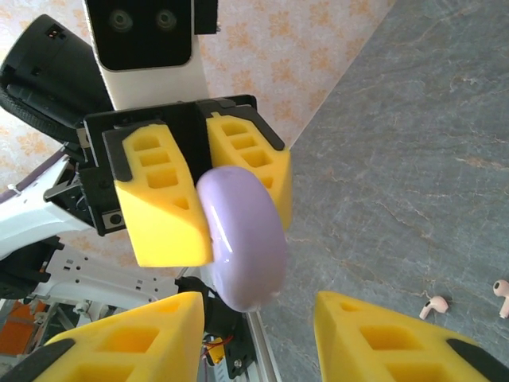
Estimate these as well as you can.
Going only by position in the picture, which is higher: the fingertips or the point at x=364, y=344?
the fingertips
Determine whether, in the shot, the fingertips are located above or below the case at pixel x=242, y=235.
below
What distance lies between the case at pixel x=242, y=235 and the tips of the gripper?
0.024 m
